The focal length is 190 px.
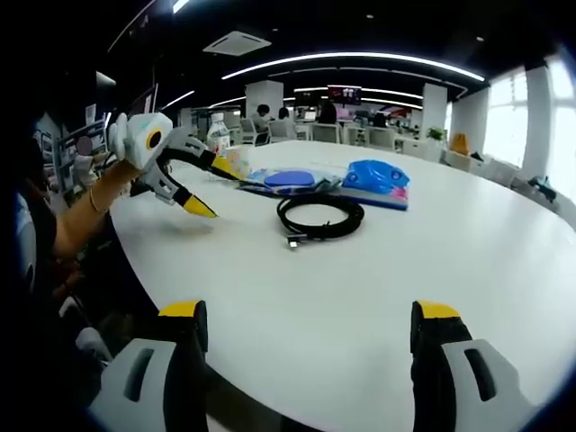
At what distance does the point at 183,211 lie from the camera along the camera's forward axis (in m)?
0.313

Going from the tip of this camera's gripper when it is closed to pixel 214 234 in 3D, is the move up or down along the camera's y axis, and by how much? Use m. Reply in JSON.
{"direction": "up", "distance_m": 0.033}

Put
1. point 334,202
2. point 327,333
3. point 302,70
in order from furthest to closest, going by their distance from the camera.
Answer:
point 302,70
point 334,202
point 327,333

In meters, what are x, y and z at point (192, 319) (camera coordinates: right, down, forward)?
(-0.055, 0.050, 0.073)

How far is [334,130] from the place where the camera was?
2.600 m

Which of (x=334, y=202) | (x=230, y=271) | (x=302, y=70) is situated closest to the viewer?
(x=230, y=271)

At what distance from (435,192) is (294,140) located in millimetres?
974

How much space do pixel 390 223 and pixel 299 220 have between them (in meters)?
0.147

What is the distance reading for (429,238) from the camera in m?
0.250

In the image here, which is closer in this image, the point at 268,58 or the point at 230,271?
the point at 230,271

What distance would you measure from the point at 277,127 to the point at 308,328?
3642 mm

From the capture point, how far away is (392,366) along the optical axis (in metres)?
0.100

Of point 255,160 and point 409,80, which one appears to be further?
point 409,80

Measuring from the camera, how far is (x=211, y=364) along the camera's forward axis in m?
0.100

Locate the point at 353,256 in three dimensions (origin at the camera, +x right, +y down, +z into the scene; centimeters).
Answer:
(6.1, 4.5, 22.0)

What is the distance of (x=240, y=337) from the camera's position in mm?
126

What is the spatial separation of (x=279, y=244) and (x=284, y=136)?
11.272 ft

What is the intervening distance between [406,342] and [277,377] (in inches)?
4.19

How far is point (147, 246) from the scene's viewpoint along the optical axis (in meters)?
0.216

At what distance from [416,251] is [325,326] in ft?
0.543

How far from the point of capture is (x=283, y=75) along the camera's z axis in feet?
14.902

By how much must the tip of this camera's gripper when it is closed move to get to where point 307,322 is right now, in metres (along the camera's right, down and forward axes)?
(-0.007, 0.032, 0.016)

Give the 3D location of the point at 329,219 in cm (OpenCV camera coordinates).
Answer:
(4.3, 0.1, 29.6)

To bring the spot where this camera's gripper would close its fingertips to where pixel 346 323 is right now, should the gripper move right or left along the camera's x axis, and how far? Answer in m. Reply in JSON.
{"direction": "right", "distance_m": 0.026}

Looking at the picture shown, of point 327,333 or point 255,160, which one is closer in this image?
point 327,333

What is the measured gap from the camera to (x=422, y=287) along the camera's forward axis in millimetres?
169

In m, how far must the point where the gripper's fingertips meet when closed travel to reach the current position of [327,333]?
0.039
